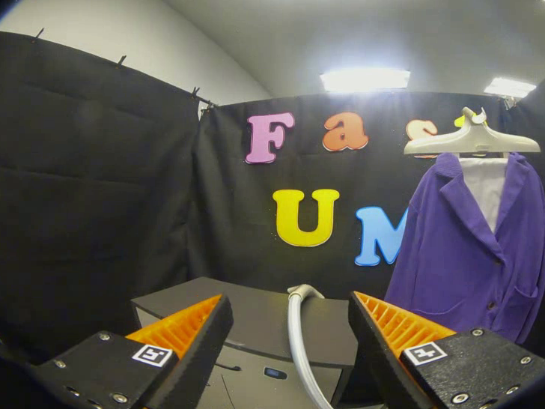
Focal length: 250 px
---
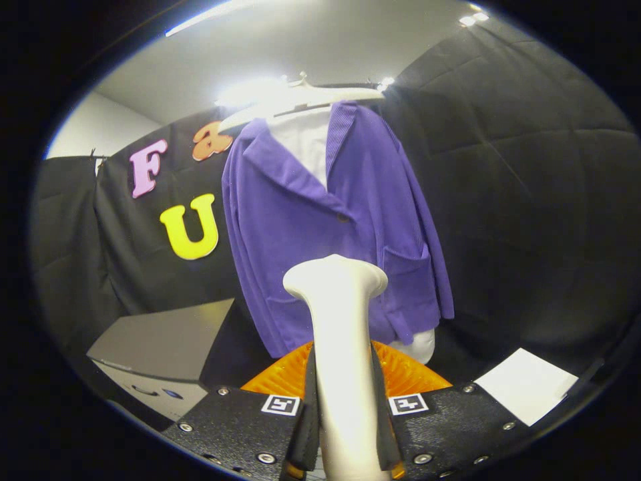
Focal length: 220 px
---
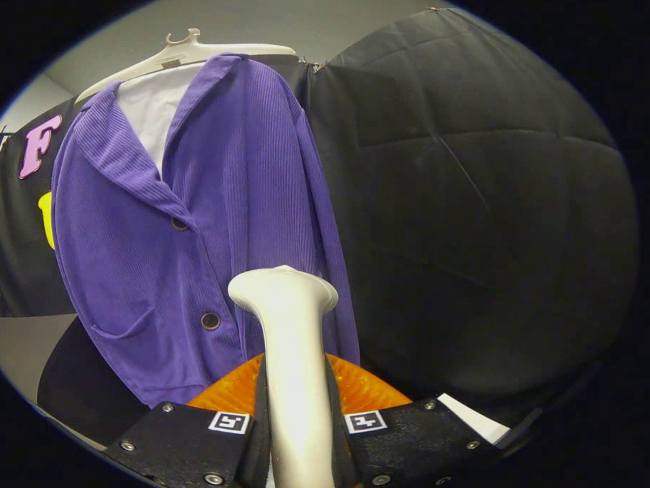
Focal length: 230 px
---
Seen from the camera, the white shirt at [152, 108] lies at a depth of 7 inches.
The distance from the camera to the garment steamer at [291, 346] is 5 inches.
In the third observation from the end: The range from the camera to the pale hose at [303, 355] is 12 inches.
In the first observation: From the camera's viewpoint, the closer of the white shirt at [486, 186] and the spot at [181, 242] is the white shirt at [486, 186].
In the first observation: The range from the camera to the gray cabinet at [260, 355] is 14 inches.
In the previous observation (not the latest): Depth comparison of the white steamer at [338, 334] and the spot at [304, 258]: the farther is the spot at [304, 258].
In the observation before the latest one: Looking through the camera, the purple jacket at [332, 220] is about 15 inches away.
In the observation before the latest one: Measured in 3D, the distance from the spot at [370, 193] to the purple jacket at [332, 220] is 4 inches.
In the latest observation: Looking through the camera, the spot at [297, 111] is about 10 inches away.
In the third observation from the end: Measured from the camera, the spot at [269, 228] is 46 inches away.
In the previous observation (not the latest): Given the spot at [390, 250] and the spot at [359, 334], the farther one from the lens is the spot at [390, 250].
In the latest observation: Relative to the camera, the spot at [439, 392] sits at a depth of 21 inches.
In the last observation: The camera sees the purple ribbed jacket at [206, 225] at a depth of 8 inches.
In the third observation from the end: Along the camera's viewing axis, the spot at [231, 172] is 48 inches out.
